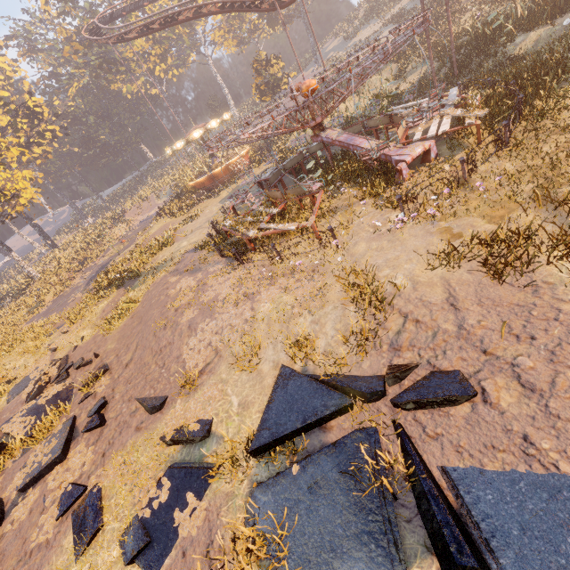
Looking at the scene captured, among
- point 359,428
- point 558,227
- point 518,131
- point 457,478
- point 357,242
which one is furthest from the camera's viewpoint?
point 518,131

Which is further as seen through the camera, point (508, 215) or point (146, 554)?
point (508, 215)

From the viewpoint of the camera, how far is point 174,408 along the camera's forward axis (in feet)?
23.2

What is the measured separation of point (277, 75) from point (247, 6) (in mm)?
14710

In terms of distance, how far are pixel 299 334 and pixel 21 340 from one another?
18.9 metres

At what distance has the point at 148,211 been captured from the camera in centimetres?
4266

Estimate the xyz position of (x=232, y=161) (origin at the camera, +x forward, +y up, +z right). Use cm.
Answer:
(2862, 1239, -523)

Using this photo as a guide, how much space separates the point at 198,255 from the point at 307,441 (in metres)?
11.5

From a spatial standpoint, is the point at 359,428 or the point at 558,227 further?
the point at 558,227

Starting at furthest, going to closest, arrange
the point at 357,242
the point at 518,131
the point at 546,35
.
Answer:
1. the point at 546,35
2. the point at 518,131
3. the point at 357,242

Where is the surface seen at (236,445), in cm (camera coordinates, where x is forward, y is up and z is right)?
(542, -306, -92)

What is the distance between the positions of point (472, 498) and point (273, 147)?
34147 millimetres

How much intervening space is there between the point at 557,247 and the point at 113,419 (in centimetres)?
1098

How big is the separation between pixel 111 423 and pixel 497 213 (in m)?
11.1

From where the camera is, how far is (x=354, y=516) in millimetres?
3660

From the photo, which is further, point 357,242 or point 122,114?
point 122,114

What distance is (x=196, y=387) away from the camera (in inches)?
286

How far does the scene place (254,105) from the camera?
61344 millimetres

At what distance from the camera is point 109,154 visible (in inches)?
2357

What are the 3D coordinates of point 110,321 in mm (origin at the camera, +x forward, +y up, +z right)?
(13883, -1800, -8482)

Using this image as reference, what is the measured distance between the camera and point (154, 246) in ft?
61.9

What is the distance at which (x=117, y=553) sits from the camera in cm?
493

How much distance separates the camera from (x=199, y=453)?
18.7 ft
